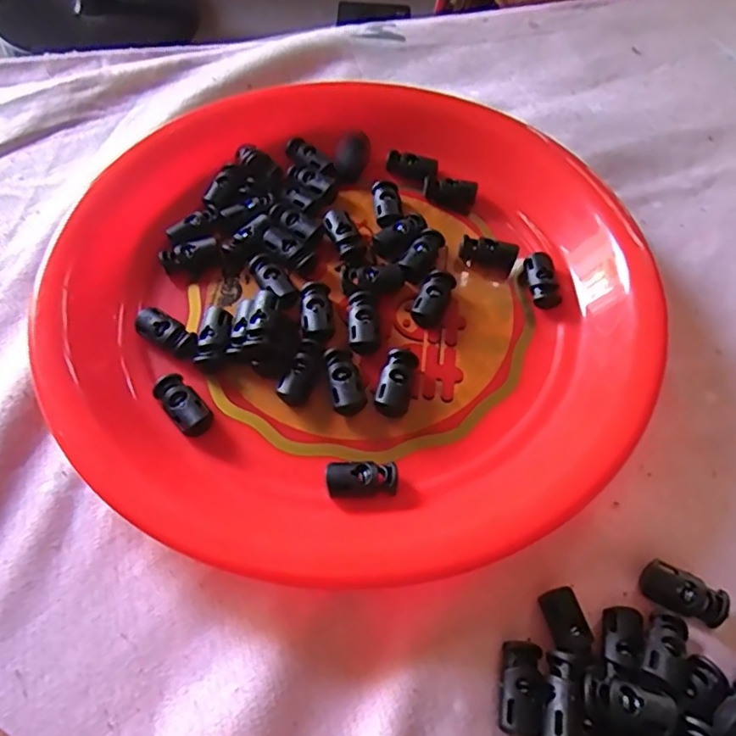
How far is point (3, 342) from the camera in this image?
0.259 m

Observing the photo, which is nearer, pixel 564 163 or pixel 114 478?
pixel 114 478

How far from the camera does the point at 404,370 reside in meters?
0.246

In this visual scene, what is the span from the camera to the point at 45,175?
313 mm

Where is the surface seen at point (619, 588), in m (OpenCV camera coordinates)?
(0.093, 0.081, 0.219)

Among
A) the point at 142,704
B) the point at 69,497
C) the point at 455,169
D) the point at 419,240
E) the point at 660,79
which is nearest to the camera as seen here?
the point at 142,704

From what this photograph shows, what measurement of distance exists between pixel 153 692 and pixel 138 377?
0.117 metres

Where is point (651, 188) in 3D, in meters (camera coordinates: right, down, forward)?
(0.157, -0.099, 0.328)

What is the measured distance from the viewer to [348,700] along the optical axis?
0.197 metres

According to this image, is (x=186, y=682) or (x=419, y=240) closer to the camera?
(x=186, y=682)

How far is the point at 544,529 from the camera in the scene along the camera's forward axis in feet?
0.653

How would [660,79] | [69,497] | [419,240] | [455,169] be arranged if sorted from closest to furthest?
1. [69,497]
2. [419,240]
3. [455,169]
4. [660,79]

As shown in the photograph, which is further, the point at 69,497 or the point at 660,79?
the point at 660,79

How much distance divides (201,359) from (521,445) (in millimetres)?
137

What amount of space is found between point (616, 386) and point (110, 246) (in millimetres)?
229

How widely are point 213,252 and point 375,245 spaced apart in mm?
77

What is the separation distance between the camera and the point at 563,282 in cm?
27.8

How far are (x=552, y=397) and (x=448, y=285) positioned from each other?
0.068m

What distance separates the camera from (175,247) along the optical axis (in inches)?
11.01

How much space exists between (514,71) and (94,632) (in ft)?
1.234

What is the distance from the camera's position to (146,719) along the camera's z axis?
191mm

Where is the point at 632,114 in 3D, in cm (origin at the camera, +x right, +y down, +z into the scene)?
(16.0, -15.4, 35.9)

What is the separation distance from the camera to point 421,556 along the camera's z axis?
7.70 inches
